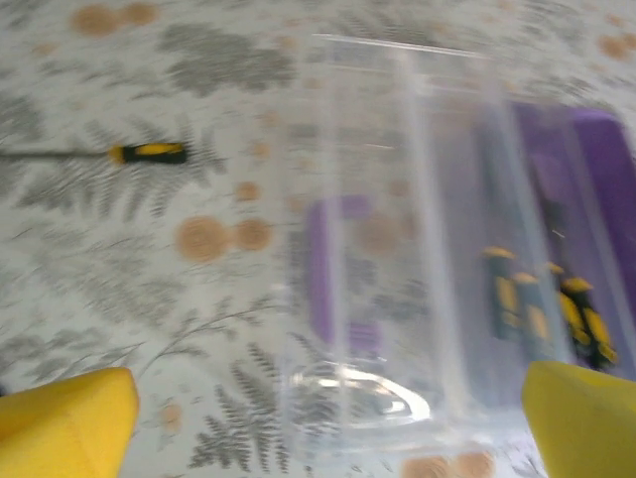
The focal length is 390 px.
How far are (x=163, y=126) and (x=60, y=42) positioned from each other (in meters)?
0.123

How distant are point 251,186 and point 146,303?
0.126 meters

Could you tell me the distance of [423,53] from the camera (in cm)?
25.7

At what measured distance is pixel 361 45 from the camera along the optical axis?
0.807 ft

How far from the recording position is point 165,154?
0.320m

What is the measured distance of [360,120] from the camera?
387 mm

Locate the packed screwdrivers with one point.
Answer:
(545, 316)

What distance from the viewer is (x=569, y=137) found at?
385 mm

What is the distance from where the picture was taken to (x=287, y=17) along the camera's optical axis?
414 millimetres

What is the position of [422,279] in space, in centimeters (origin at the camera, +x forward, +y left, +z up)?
(34.2, -9.1, -3.6)

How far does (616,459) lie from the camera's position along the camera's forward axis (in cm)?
6.5

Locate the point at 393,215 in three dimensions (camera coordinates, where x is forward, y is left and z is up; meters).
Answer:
(0.357, -0.069, 0.022)

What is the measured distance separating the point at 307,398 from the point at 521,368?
0.148m

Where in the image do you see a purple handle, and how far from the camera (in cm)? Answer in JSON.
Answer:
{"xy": [319, 272], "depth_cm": 32.5}

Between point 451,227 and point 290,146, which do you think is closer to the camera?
point 451,227

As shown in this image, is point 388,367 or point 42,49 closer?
point 388,367

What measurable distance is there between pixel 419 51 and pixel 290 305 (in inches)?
8.03

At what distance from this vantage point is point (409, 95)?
253 mm

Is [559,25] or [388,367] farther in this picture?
[559,25]

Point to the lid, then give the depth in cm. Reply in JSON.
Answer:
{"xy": [399, 200], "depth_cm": 36.4}
